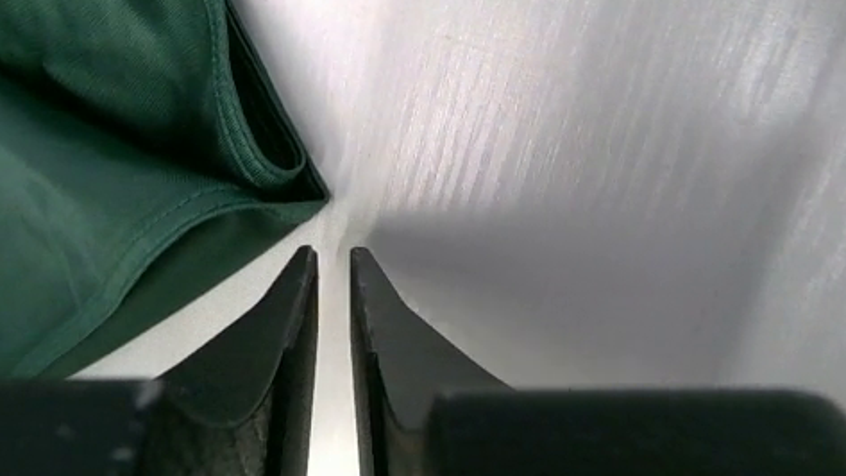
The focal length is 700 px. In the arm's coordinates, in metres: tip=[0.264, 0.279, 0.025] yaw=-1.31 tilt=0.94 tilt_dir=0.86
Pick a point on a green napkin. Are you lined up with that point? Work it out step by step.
Green napkin: pixel (11, 52)
Where the gripper would land, going straight down: (352, 258)
Gap right in the picture ≈ -0.138 m
Gap up in the picture ≈ 0.047 m
Picture right, in the arm's axes = (cos(yaw), sin(yaw)) = (cos(-1.31), sin(-1.31)) = (0.258, -0.966)
Picture up, in the arm's axes = (-sin(yaw), cos(yaw)) = (0.966, 0.258)
Move = gap right · picture right + gap up · picture up = -0.138 · (0.258, -0.966) + 0.047 · (0.966, 0.258) = (0.010, 0.145) m
New position = tip + move = (0.264, 0.279) + (0.010, 0.145) = (0.274, 0.424) m
Distance to move = √(0.010² + 0.145²) = 0.145 m
Lined up (within 0.02 m)? 0.145 ≥ 0.02, so no
